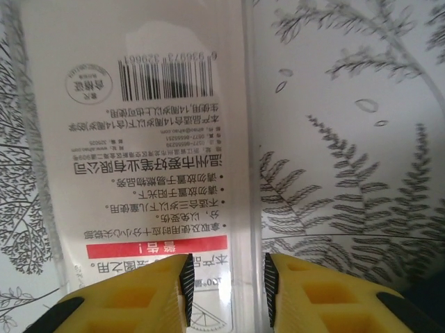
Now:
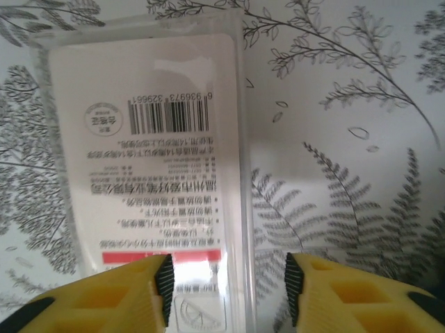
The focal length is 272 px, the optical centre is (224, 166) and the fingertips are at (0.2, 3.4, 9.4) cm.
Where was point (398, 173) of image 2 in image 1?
[406, 149]
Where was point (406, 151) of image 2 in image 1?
[415, 126]
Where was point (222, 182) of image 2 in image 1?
[229, 156]
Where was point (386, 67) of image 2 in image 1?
[396, 33]
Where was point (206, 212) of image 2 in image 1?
[210, 192]
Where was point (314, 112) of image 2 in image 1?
[320, 81]
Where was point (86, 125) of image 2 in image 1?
[68, 91]
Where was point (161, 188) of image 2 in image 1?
[158, 165]
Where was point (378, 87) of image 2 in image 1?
[387, 55]
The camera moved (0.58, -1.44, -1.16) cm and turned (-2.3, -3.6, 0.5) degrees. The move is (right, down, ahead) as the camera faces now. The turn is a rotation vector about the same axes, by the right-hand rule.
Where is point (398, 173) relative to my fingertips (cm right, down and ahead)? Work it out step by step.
Match in image 1: (406, 149)
Lens distortion: small
Corrected for the turn = (406, 149) rotated by (2.3, 3.6, -0.5) degrees = (432, 135)
Shift in y = 135 - 173 = -38 px
Pixels from centre = 135 - 166 = -31 px
Depth = (focal length * move down - pixels from centre * move ahead) / shift = (272 * (-1.44) - (-31) * (-1.16)) / (-38) = (-391.68 - 35.96) / (-38) = -427.64 / (-38) = 11.3 cm
Right of the camera = (x - centre x) * depth / focal length = (398 - 224) * 11.3 / 272 = 7.2 cm
Down from the camera = (y - centre y) * depth / focal length = (173 - 166) * 11.3 / 272 = 0.3 cm
From the fingertips = (right, down, depth) - fingertips = (7.2, 0.3, 11.3) - (0.2, 3.4, 9.4) = (7.0, -3.1, 1.9) cm
Between the fingers? no
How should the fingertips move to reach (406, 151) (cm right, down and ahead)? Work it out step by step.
Match in image 1: (415, 126)
Lens distortion: small
Corrected for the turn = (415, 126) rotated by (2.3, 3.6, -0.5) degrees = (443, 111)
Shift in y = 111 - 151 = -40 px
Pixels from centre = 111 - 166 = -55 px
Depth = (focal length * move down - pixels from centre * move ahead) / shift = (272 * (-1.44) - (-55) * (-1.16)) / (-40) = (-391.68 - 63.8) / (-40) = -455.48 / (-40) = 11.4 cm
Right of the camera = (x - centre x) * depth / focal length = (406 - 224) * 11.4 / 272 = 7.6 cm
Down from the camera = (y - centre y) * depth / focal length = (151 - 166) * 11.4 / 272 = -0.6 cm
From the fingertips = (right, down, depth) - fingertips = (7.6, -0.6, 11.4) - (0.2, 3.4, 9.4) = (7.4, -4.0, 2.0) cm
Between the fingers? no
